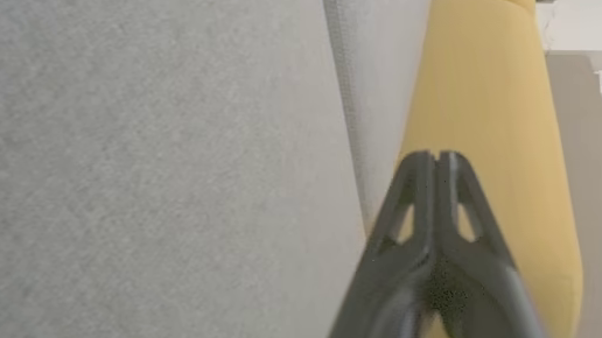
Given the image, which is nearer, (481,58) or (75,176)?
(75,176)

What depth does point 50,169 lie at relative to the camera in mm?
184

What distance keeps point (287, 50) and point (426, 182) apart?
26.9 centimetres

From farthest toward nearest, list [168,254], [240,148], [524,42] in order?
[524,42] → [240,148] → [168,254]

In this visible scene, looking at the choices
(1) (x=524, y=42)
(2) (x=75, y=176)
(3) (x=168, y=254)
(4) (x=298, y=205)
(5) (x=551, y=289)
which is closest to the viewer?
(2) (x=75, y=176)

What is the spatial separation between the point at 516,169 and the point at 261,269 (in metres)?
0.799

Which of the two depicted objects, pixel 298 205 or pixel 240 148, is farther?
pixel 298 205

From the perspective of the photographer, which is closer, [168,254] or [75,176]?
[75,176]

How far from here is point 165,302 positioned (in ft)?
0.788

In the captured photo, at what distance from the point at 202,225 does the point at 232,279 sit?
4.2 cm

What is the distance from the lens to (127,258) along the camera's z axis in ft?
0.714

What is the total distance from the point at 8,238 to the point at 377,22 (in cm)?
60.7

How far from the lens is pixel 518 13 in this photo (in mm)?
1561

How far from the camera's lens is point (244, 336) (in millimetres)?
304

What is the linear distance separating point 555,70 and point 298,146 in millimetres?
1788

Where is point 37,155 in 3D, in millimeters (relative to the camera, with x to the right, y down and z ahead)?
(-72, -4, 179)

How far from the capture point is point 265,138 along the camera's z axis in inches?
12.44

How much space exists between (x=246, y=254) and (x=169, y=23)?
0.125 m

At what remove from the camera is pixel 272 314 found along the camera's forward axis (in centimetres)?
33.5

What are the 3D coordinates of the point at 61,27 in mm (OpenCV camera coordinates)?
(-69, -42, 182)

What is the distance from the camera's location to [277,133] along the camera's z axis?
13.06 inches

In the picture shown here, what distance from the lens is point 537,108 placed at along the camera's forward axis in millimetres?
1172

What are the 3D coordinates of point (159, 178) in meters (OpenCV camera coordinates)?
(-0.051, 0.003, 0.231)
